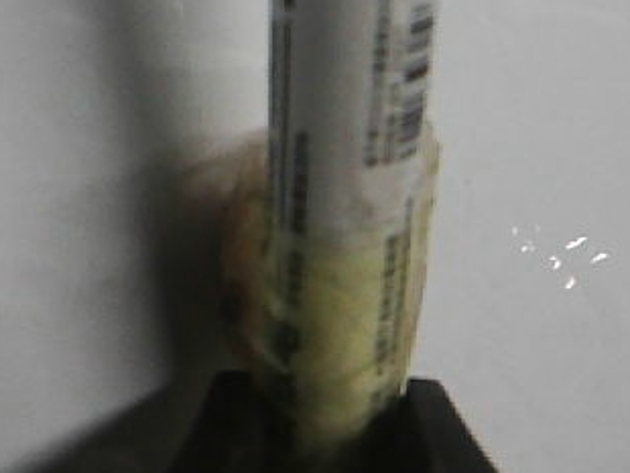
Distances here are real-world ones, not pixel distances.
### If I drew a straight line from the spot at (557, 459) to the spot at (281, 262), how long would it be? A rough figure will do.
About 0.11 metres.

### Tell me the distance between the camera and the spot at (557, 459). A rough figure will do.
About 0.18 metres.

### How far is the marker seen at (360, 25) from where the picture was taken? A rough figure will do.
About 0.08 metres.

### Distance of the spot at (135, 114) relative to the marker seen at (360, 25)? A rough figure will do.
About 0.04 metres.

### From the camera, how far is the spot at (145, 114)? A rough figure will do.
About 0.11 metres.

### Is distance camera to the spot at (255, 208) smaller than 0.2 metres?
Yes.

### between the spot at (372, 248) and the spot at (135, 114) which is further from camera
The spot at (135, 114).

